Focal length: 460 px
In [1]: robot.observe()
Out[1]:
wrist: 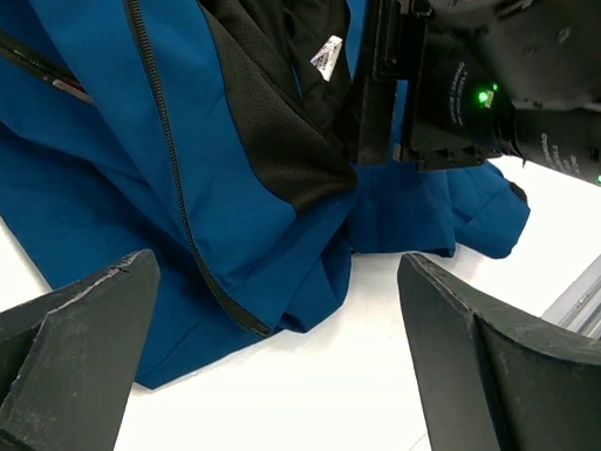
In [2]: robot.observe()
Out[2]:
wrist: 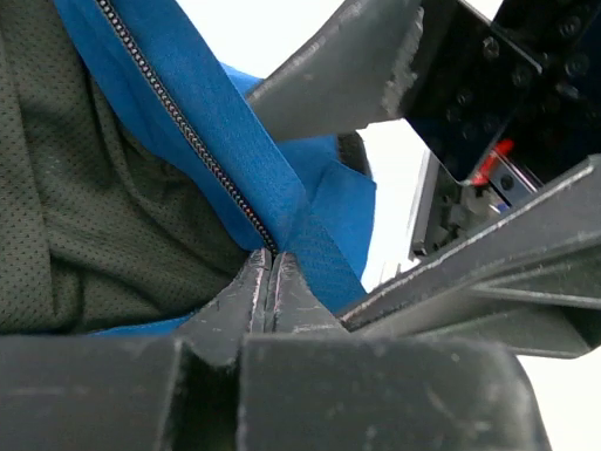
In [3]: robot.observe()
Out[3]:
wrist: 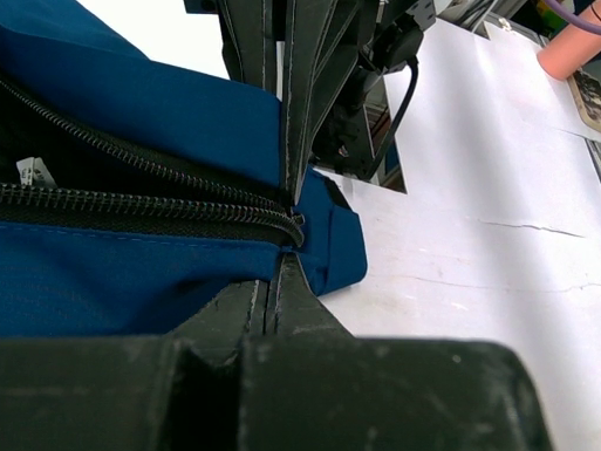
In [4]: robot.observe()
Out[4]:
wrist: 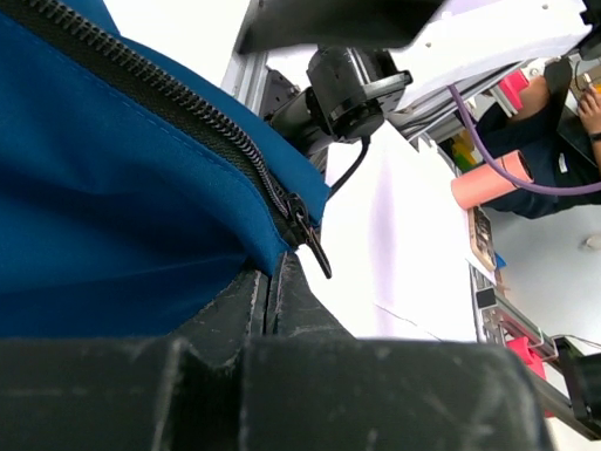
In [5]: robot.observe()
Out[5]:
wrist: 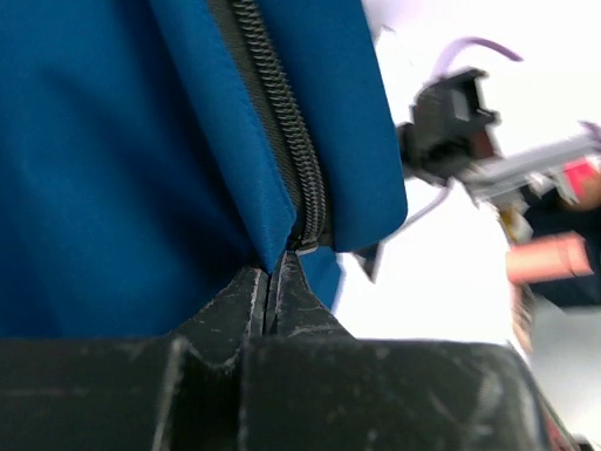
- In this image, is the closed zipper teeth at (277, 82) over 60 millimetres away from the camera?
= Yes
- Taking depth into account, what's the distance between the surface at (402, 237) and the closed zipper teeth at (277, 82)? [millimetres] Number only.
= 446
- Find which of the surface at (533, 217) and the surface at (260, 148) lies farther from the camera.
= surface at (533, 217)
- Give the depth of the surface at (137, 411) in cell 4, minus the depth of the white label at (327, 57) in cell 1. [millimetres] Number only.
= -323
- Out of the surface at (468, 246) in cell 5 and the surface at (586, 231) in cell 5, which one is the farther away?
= surface at (586, 231) in cell 5
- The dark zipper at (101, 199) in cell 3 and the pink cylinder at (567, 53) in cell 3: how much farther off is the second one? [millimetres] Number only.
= 649
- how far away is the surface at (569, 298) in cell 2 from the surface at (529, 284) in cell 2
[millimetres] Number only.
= 11
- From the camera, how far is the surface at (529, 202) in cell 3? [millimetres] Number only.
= 561
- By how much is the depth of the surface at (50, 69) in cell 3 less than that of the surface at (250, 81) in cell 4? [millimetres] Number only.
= 410
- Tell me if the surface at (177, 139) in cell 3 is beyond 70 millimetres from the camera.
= Yes
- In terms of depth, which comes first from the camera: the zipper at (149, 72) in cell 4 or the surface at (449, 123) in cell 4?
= zipper at (149, 72) in cell 4
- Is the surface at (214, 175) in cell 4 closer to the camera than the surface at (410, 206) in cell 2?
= Yes
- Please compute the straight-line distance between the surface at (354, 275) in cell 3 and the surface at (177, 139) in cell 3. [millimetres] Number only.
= 261
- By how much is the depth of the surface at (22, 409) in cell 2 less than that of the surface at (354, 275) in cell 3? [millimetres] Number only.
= 331
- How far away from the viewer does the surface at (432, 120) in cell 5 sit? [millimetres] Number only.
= 423
